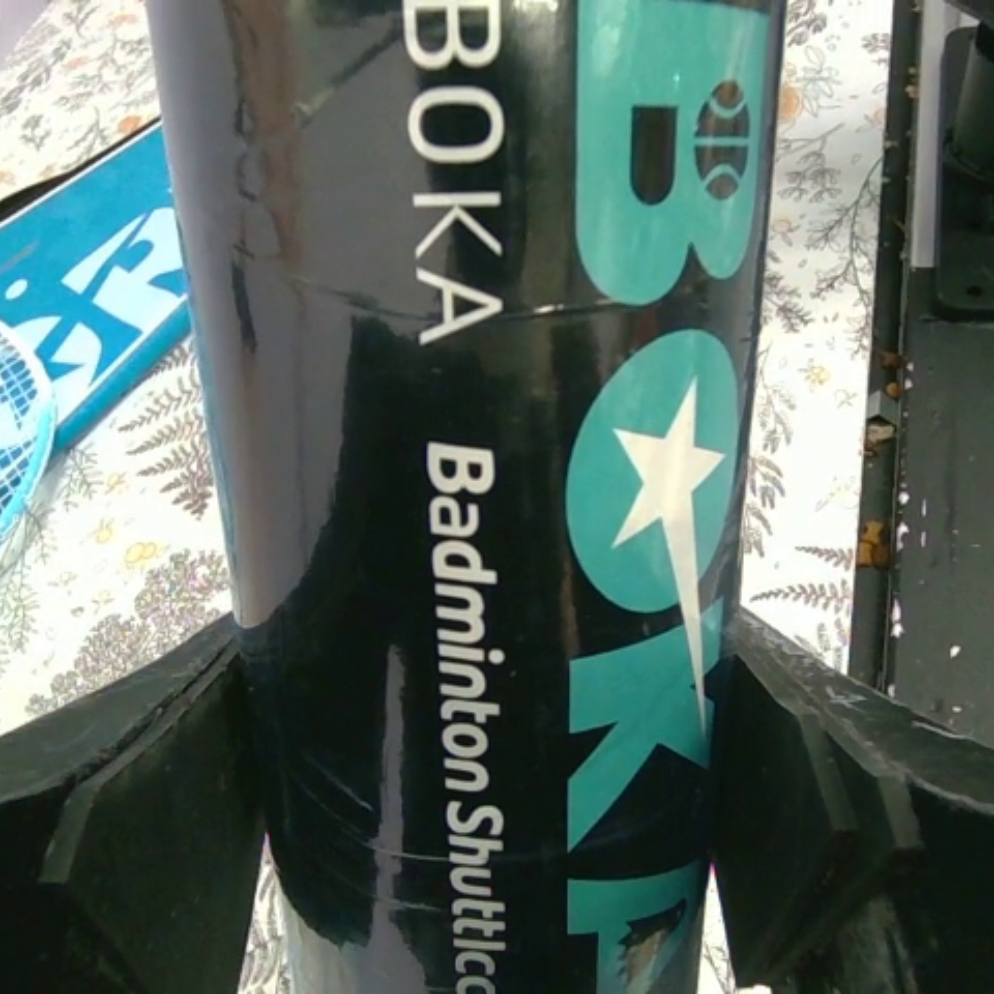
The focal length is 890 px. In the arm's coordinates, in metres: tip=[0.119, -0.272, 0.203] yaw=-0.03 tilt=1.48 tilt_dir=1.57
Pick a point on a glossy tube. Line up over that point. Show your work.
Glossy tube: pixel (477, 278)
Spot straight below the gripper: (502, 618)
Gap right in the picture ~ 0.019 m, ignoring height (the point only appears left of the landing spot because of the viewpoint)
Gap up in the picture ~ -0.012 m, ignoring height (the point only appears above the landing spot because of the viewpoint)
Picture right, in the arm's axes = (cos(yaw), sin(yaw)) = (cos(-0.03), sin(-0.03)) = (1.000, -0.030)
Picture up, in the arm's axes = (-sin(yaw), cos(yaw)) = (0.030, 1.000)
Move = gap right * picture right + gap up * picture up = 0.019 * (1.000, -0.030) + (-0.012) * (0.030, 1.000) = (0.019, -0.013) m
New position = tip + move = (0.119, -0.272) + (0.019, -0.013) = (0.138, -0.285) m
Length of the move = sqrt(0.019**2 + (-0.013)**2) = 0.023 m
Lined up before moving (within 0.02 m)? 0.023 >= 0.02, so no
